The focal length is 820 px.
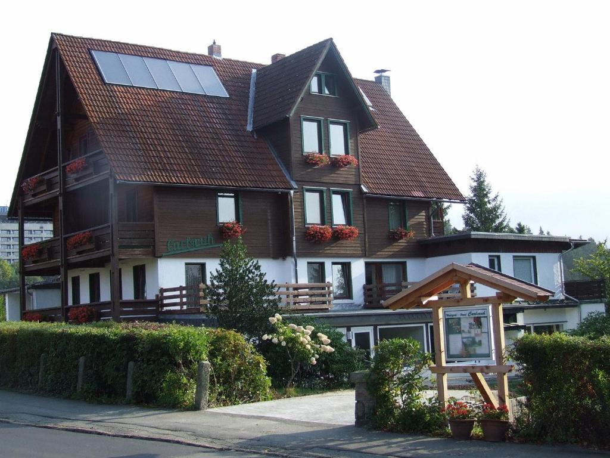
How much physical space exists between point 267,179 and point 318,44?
6.55 meters

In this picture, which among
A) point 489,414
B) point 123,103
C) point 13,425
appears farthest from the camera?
point 123,103

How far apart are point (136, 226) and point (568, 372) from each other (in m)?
20.6

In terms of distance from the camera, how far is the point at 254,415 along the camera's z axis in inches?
648

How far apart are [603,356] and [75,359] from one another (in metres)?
13.7

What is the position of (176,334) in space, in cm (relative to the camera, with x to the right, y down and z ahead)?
(-284, 234, 1816)

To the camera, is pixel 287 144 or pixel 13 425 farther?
pixel 287 144

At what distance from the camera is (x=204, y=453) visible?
496 inches

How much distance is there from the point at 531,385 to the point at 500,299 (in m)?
1.49

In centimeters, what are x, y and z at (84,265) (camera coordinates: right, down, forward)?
(-896, 147, 3338)

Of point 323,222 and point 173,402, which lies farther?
point 323,222

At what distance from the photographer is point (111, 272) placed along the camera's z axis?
29.2 m

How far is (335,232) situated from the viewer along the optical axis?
111 ft

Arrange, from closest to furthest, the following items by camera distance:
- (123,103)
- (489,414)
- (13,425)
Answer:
(489,414)
(13,425)
(123,103)

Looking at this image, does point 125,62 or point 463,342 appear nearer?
point 463,342

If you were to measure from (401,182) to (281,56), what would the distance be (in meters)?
9.09

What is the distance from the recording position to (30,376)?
22578mm

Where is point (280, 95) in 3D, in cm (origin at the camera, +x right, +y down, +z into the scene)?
(-103, -557, 3428)

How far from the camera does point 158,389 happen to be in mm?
18359

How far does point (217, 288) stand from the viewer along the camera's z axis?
22.0 meters

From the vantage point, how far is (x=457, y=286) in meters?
34.9

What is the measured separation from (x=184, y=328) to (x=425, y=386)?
7.03 metres

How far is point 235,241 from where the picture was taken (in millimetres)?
31719
